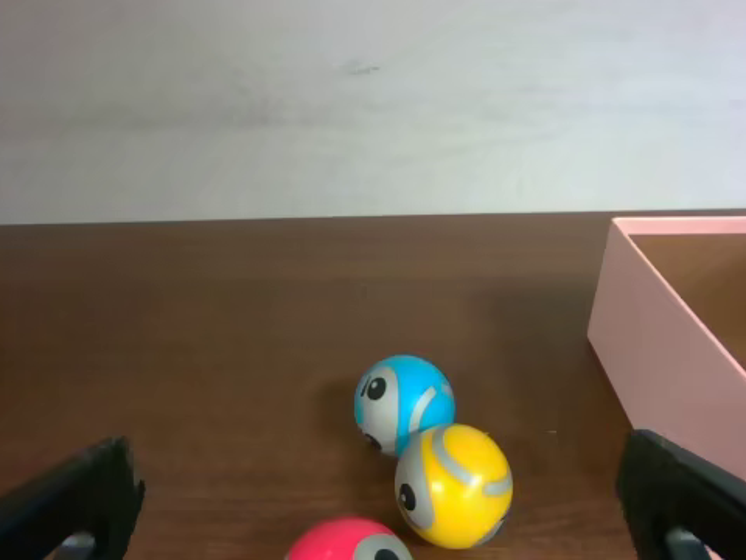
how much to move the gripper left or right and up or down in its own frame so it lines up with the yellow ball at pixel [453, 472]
3.2 cm to the right / 10.8 cm down
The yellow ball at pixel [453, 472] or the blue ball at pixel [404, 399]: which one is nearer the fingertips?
The yellow ball
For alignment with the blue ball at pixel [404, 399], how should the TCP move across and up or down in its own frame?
1.2 cm to the right / 10.7 cm down
